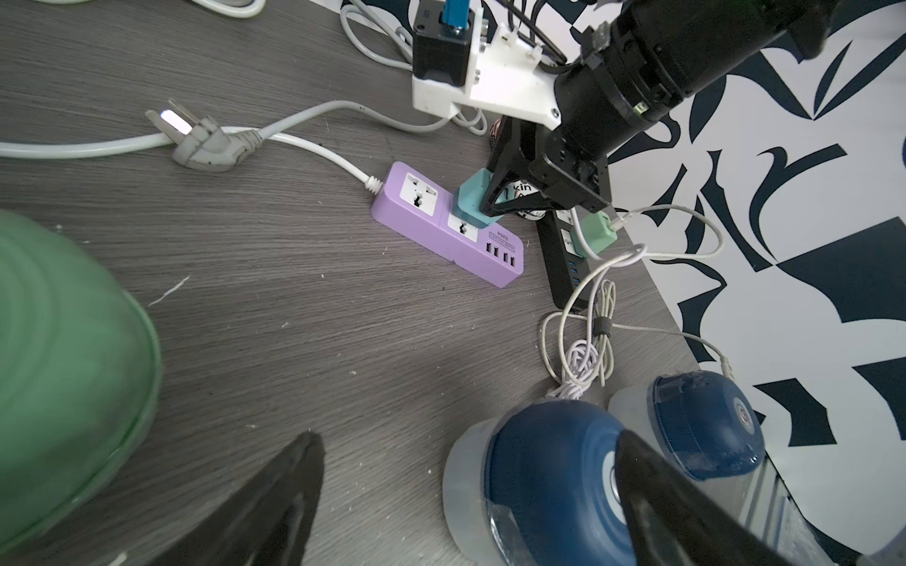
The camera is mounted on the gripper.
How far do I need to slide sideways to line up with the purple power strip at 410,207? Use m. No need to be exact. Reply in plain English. 0.04 meters to the left, approximately.
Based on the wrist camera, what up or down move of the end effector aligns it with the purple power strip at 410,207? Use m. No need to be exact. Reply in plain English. I'd say 0.01 meters up.
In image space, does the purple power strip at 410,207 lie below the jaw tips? No.
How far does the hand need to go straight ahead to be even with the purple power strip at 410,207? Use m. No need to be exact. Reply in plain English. I'd say 0.21 meters.
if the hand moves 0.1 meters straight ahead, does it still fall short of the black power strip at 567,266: yes
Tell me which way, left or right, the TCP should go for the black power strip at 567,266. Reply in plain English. Pretty sure it's right.
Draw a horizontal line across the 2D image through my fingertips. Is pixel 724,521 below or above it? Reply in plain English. Pixel 724,521 appears below the fingertips in the 2D image.
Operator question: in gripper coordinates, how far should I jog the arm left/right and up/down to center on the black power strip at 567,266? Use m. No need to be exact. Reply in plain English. It's 0.13 meters to the right and 0.08 meters down.
